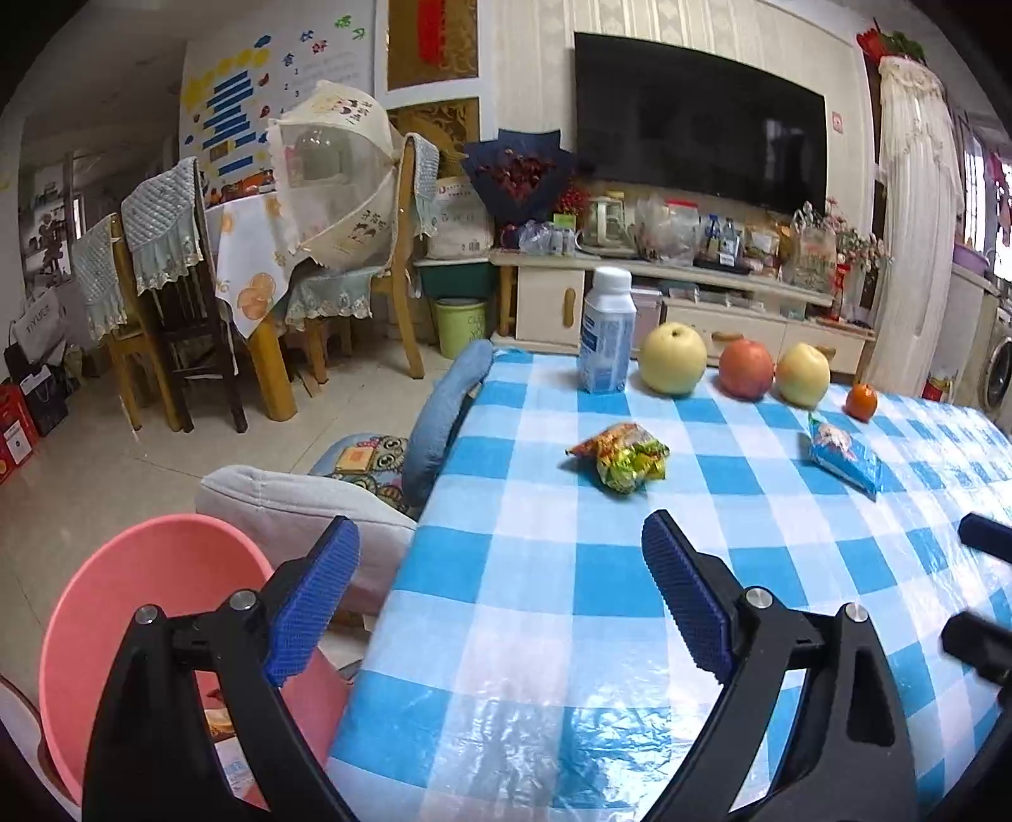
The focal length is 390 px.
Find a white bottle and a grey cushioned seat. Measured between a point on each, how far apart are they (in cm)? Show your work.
White bottle: pixel (608, 332), depth ≈ 38.6 cm
Grey cushioned seat: pixel (298, 506), depth ≈ 26.3 cm
Gap across the image ≈ 30.8 cm
Depth gap = 38.6 − 26.3 = 12.3 cm
Total distance = √(gap across the image² + depth gap²) = √(30.8² + 12.3²) = 33.2 cm
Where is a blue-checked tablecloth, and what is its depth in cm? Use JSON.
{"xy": [570, 601], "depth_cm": 20.6}
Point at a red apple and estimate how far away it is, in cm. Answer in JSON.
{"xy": [747, 370], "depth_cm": 38.8}
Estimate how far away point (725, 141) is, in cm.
112.9
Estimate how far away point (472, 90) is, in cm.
121.1
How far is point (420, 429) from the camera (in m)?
0.372
